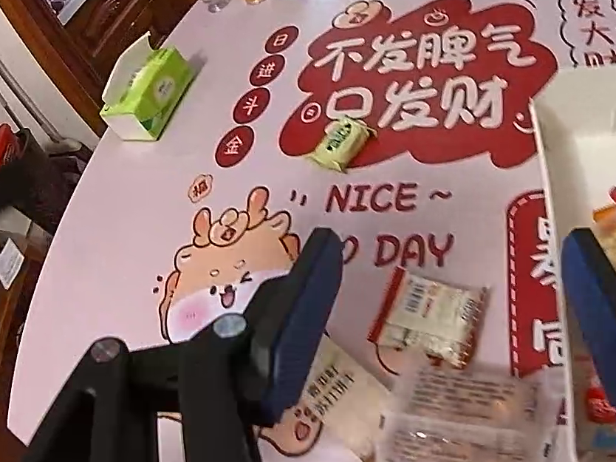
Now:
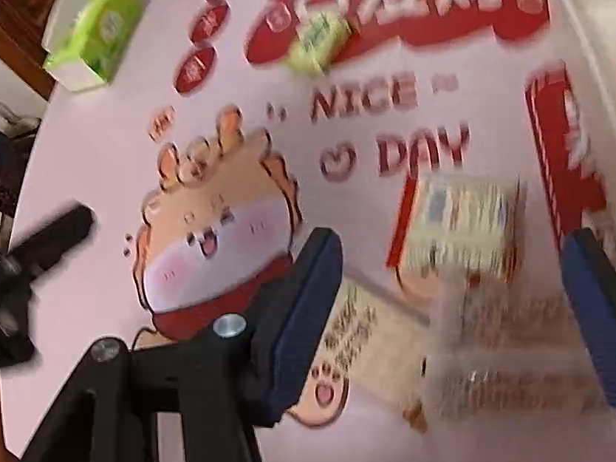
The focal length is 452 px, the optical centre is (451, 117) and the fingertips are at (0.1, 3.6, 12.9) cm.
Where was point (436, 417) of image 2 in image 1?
out of view
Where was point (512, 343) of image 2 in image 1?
[453, 415]
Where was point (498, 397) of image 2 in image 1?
[436, 455]
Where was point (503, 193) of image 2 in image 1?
[469, 295]
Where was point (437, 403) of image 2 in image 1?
[388, 452]
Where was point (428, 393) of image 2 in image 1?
[382, 443]
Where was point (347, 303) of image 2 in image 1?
[330, 365]
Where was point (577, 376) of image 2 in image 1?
[499, 447]
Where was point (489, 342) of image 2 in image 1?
[435, 411]
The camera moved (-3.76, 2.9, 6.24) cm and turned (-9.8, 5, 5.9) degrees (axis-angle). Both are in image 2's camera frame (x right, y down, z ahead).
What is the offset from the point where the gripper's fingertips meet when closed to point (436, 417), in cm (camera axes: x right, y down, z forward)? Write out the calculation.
In image 1: out of view, so can't triangulate
Estimated depth ≈ 21.0 cm
Right of the camera ≈ -0.8 cm
Down from the camera ≈ 16.5 cm
From the fingertips = (right, down, depth) − fingertips = (-0.8, 16.5, 21.0) − (0.1, 3.6, 12.9) = (-0.9, 12.9, 8.1) cm
Between the fingers? no
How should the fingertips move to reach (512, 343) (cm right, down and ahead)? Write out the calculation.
In image 1: (453, 415)
Lens distortion: large, but it has little effect on this depth
With the camera's turn undone = (453, 415) rotated by (9.8, -5, -5.9) degrees = (439, 315)
Shift in x = 439 − 512 = -73 px
Pixels from centre = 439 − 451 = -12 px
Depth = (focal length × move right − pixels from centre × move ahead) ÷ shift = (452 × (-3.76) − (-12) × 6.24) ÷ (-73) = (-1699.52 − (-74.88)) ÷ (-73) = -1624.64 ÷ (-73) = 22.3 cm
Right of the camera ≈ 3.4 cm
Down from the camera ≈ 12.3 cm
From the fingertips = (right, down, depth) − fingertips = (3.4, 12.3, 22.3) − (0.1, 3.6, 12.9) = (3.3, 8.7, 9.4) cm
Between the fingers? no
